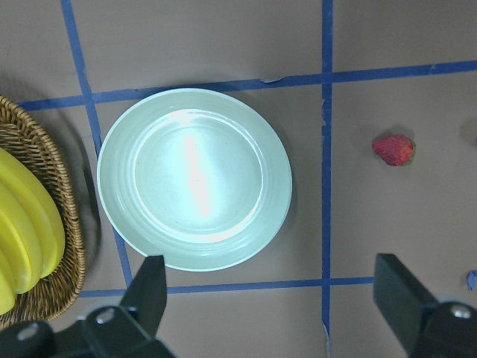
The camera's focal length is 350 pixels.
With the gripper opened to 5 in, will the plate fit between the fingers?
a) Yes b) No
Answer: b) No
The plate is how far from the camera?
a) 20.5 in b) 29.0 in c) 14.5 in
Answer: c) 14.5 in
